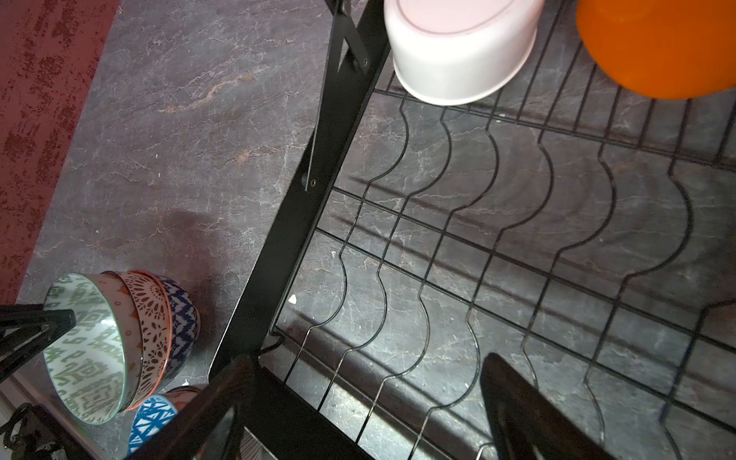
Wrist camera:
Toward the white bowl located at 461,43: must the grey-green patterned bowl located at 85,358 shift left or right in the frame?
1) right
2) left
1) right
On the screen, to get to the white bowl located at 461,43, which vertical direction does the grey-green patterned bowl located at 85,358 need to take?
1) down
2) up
2) up
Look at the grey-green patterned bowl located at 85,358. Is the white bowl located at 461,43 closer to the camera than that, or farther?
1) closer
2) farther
1) closer
